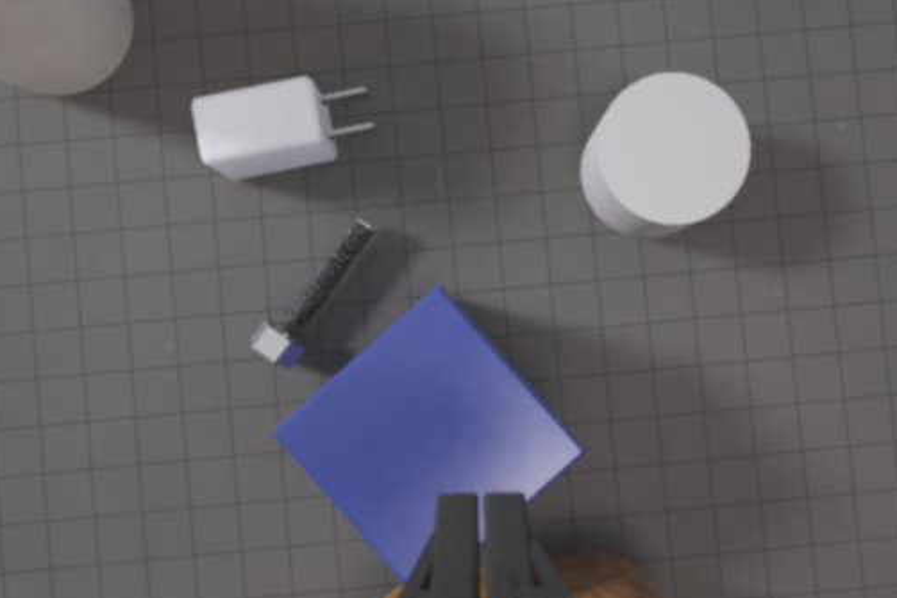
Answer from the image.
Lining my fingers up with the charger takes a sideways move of 6.7 cm to the left.
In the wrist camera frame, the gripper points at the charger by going up.
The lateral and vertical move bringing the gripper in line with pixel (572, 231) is 3.6 cm to the right and 1.6 cm up.
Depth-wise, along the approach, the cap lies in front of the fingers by 12.0 cm.
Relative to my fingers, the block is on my left.
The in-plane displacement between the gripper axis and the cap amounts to 6.1 cm to the right and 4.6 cm up.
